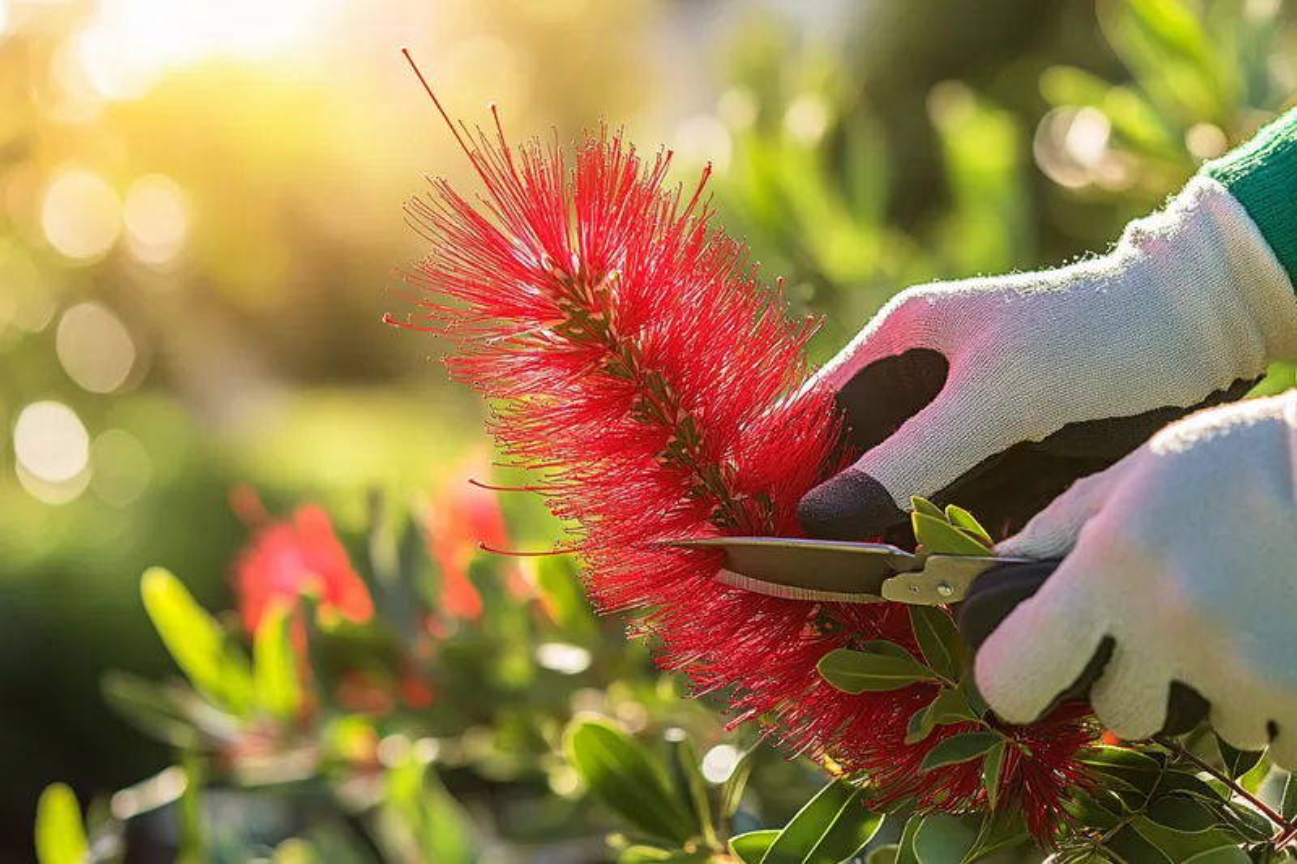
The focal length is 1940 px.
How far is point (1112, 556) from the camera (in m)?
0.40
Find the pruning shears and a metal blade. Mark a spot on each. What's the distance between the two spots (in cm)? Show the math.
Pruning shears: at (910, 585), depth ≈ 43.1 cm
Metal blade: at (808, 566), depth ≈ 43.6 cm
Difference across the image ≈ 2.3 cm
Depth difference = 43.6 - 43.1 = 0.5 cm
Total distance = √(difference across the image² + depth difference²) = √(2.3² + 0.5²) = 2.4 cm
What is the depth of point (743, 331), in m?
0.47
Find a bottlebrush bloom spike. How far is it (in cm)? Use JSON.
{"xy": [662, 425], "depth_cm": 45.6}
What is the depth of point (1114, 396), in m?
0.47
